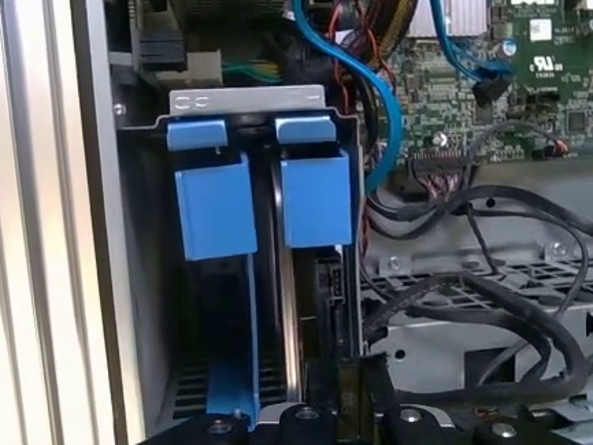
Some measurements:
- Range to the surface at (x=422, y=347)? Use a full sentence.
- From the viewpoint of this photo, the surface at (x=422, y=347) is 9.2 inches away.
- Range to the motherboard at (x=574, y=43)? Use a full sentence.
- From the viewpoint of this photo, the motherboard at (x=574, y=43) is 12.2 inches away.
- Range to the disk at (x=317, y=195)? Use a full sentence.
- From the viewpoint of this photo, the disk at (x=317, y=195) is 6.3 inches away.
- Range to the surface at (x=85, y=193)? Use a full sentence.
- From the viewpoint of this photo, the surface at (x=85, y=193) is 11.6 inches away.
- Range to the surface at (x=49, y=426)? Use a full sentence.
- From the viewpoint of this photo, the surface at (x=49, y=426) is 11.9 inches away.
